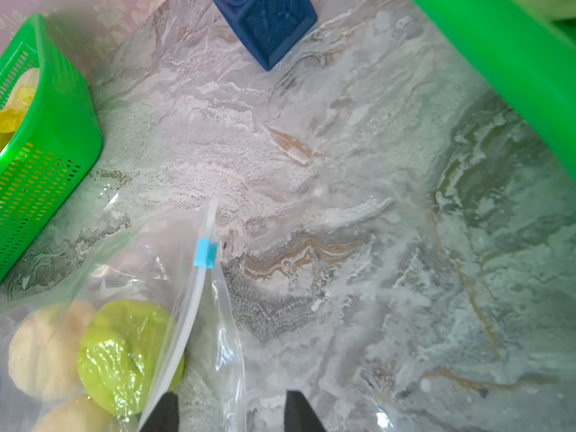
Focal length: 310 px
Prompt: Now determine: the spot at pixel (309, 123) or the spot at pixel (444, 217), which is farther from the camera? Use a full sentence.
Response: Between the spot at pixel (444, 217) and the spot at pixel (309, 123), the one that lies farther from the camera is the spot at pixel (309, 123).

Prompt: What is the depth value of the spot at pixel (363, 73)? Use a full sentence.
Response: Along the camera's viewing axis, the spot at pixel (363, 73) is 234 millimeters out.

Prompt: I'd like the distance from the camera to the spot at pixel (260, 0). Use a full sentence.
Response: From the look of it, the spot at pixel (260, 0) is 236 millimeters from the camera.

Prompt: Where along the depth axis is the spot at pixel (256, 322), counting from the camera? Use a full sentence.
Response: The camera is separated from the spot at pixel (256, 322) by 205 millimeters.

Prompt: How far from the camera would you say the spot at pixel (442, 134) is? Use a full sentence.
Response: The distance between the lens and the spot at pixel (442, 134) is 197 millimeters.

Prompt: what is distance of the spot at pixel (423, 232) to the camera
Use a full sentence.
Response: From the viewpoint of this photo, the spot at pixel (423, 232) is 183 millimeters away.

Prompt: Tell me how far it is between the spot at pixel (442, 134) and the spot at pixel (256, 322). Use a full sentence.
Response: The Euclidean distance from the spot at pixel (442, 134) to the spot at pixel (256, 322) measures 151 millimeters.

